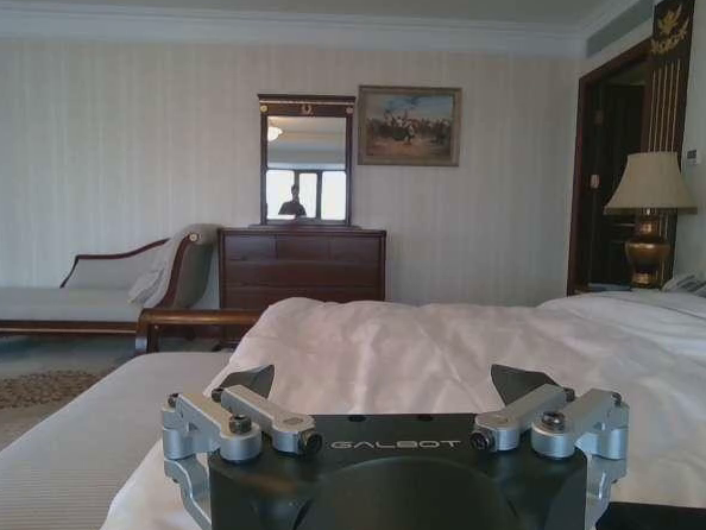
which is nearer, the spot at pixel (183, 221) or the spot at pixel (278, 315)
the spot at pixel (278, 315)

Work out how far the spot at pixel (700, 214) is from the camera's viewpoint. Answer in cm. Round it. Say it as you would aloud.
two hundred forty-four centimetres

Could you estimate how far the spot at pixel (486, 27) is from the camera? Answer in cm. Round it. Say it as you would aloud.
three hundred sixty-two centimetres

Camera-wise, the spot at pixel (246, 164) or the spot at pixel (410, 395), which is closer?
the spot at pixel (410, 395)

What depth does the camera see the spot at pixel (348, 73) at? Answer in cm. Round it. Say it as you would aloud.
three hundred sixty centimetres

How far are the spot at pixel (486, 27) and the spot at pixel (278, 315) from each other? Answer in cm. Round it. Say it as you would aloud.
three hundred twenty-one centimetres

